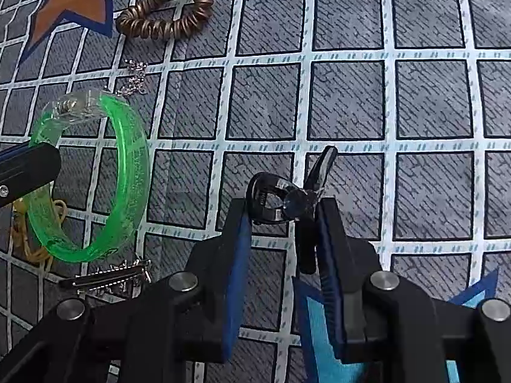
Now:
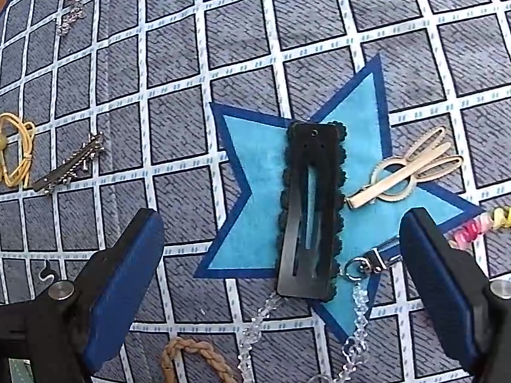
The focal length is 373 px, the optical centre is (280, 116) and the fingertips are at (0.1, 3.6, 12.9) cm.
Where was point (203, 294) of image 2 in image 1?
out of view
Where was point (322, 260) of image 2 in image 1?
out of view
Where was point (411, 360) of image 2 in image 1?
out of view
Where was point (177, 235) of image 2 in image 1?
out of view
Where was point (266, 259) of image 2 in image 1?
out of view
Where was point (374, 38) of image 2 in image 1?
[499, 250]
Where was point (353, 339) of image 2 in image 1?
out of view
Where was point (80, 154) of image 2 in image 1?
[119, 273]
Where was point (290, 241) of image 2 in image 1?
out of view
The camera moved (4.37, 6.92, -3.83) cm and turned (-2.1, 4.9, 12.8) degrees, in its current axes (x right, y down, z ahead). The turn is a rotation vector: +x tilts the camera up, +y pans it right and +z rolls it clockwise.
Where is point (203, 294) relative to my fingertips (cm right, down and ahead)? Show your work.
Match in image 1: out of view, so can't triangulate
Depth by eye: about 17.1 cm
Right of the camera: about -3.9 cm
Down from the camera: about 9.0 cm
From the fingertips = (right, down, depth) - fingertips = (-3.9, 9.0, 17.1) - (0.1, 3.6, 12.9) = (-4.0, 5.4, 4.2) cm
Between the fingers? no
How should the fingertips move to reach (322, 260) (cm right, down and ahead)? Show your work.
Match in image 1: out of view, so can't triangulate
Depth by eye: about 15.5 cm
Right of the camera: about 1.9 cm
Down from the camera: about 6.3 cm
From the fingertips = (right, down, depth) - fingertips = (1.9, 6.3, 15.5) - (0.1, 3.6, 12.9) = (1.8, 2.7, 2.6) cm
Between the fingers? no
